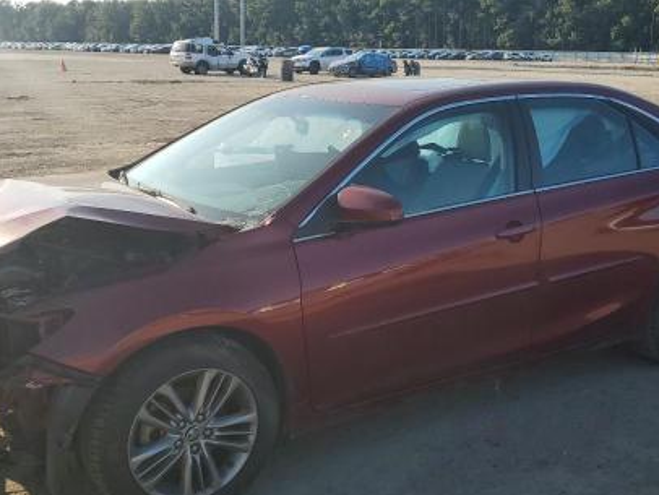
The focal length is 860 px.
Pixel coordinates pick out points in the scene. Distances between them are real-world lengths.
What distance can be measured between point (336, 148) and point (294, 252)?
65 cm

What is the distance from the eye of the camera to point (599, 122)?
477 centimetres

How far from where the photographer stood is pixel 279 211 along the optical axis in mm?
3682

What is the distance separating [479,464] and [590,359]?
1635 mm

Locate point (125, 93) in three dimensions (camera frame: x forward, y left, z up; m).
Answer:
(30.08, 6.98, 5.27)

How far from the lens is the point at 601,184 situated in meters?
4.59

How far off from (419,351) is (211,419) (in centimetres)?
103

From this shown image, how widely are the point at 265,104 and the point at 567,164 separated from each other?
5.49 feet

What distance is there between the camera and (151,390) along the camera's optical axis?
3.26 meters

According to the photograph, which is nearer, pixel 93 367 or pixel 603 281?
pixel 93 367

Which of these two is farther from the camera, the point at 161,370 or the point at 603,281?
the point at 603,281

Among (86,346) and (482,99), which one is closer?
(86,346)

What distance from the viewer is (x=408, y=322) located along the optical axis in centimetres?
387

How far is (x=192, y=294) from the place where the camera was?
10.9ft

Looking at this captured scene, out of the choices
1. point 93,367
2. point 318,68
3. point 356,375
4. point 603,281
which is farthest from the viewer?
point 318,68

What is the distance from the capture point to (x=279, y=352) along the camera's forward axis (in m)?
3.55

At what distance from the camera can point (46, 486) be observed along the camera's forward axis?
3385 mm

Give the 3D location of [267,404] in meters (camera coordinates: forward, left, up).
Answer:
(3.54, 0.26, -0.65)

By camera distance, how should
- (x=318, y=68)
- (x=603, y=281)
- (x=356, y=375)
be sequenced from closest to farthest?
(x=356, y=375), (x=603, y=281), (x=318, y=68)

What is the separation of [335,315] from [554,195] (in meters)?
1.45

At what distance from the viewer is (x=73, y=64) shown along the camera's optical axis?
214 ft

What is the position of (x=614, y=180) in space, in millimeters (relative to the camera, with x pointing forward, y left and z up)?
(4649, -1541, 359)

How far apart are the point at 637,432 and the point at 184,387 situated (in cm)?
229
